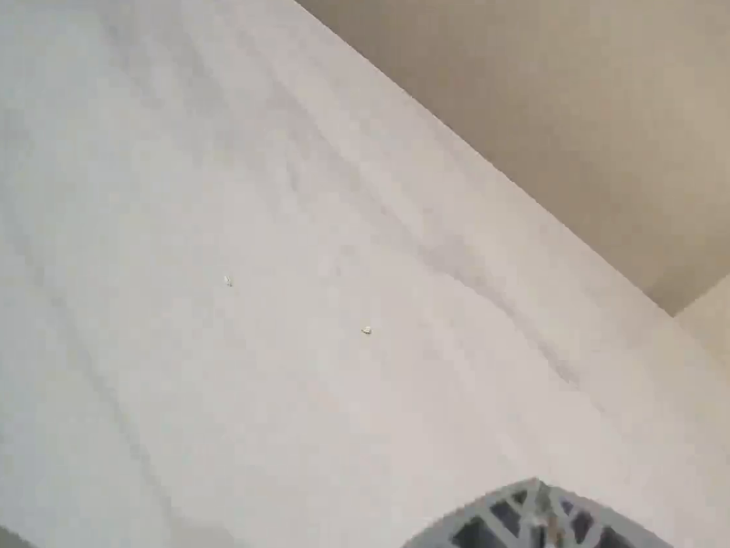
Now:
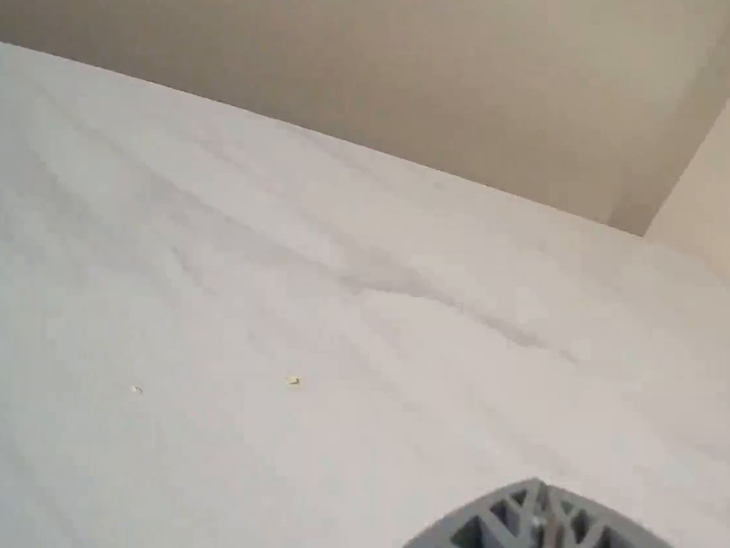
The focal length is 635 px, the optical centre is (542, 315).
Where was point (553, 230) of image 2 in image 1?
[602, 282]
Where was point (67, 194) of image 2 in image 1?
[203, 69]
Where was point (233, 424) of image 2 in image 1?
[305, 348]
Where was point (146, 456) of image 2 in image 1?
[222, 346]
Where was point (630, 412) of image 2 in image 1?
[637, 478]
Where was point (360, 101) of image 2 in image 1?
[468, 97]
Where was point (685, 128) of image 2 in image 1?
out of view
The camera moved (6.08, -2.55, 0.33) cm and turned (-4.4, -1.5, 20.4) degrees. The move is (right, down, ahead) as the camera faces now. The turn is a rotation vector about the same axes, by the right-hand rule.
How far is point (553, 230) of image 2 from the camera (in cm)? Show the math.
Same point in image 1: (602, 282)
Lens distortion: small
With the camera's turn undone = (602, 282) rotated by (4.4, 1.5, -20.4) degrees = (595, 212)
Parallax in x = 595 - 553 = 42 px
Pixels from centre = 595 - 542 = 53 px
Depth = (focal length · move right - pixels from centre · move ahead) / parallax = (635 · 6.08 - 53 · 0.33) / 42 = (3860.8 - 17.49) / 42 = 3843.31 / 42 = 91.5 cm
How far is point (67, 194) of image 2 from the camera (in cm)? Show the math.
Same point in image 1: (203, 69)
Lens distortion: too large to triangulate
Estimated depth ≈ 41.8 cm
